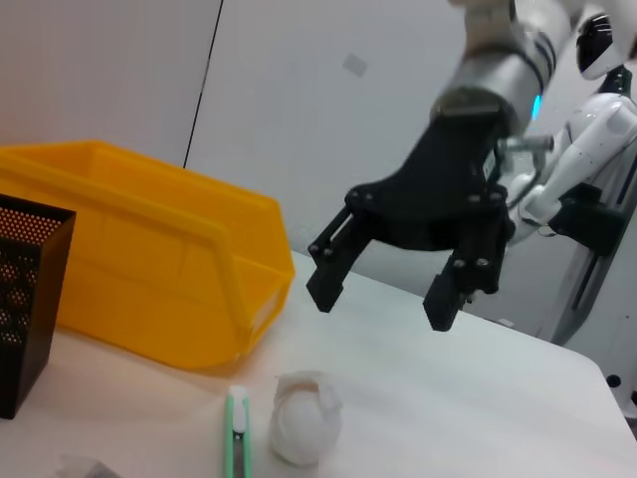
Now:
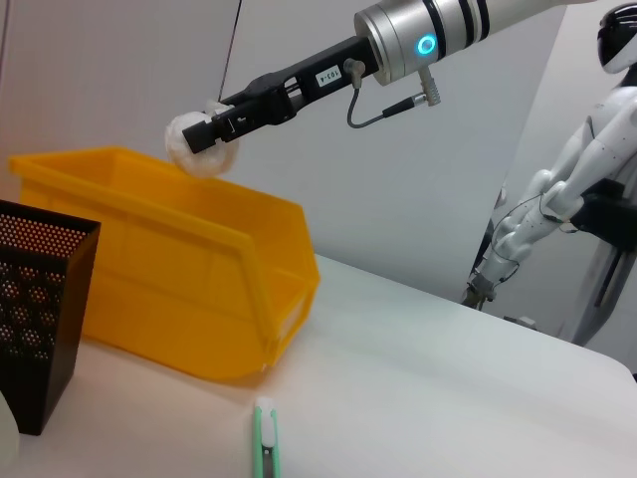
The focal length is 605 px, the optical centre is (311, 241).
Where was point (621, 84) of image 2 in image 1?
[599, 90]
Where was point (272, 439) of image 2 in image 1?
[243, 425]
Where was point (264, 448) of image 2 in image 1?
[235, 434]
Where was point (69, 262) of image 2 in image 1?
[43, 249]
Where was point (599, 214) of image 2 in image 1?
[577, 218]
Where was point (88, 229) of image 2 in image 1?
[63, 218]
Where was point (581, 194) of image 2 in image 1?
[559, 198]
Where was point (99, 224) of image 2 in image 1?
[74, 213]
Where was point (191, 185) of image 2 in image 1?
[169, 179]
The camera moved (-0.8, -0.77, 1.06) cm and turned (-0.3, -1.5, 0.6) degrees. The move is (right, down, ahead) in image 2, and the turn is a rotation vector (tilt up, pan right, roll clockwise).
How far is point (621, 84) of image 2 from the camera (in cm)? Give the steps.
Match in image 1: (599, 90)
Lens distortion: small
Corrected for the turn = (599, 90) rotated by (0.3, 1.5, -0.6) degrees = (617, 82)
Parallax in x = 617 - 621 = -4 px, too small to triangulate
Depth by eye ≈ 192.0 cm
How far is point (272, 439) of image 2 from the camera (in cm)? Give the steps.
Match in image 1: (243, 425)
Lens distortion: small
Corrected for the turn = (243, 425) rotated by (0.3, 1.5, -0.6) degrees = (261, 422)
Parallax in y = 422 - 439 = -17 px
Pixels from centre = 422 - 241 = 181 px
Depth = (focal length * move down - pixels from centre * move ahead) / parallax = (605 * (-0.77) - 181 * 1.06) / (-17) = (-465.85 - 191.86) / (-17) = -657.71 / (-17) = 38.7 cm
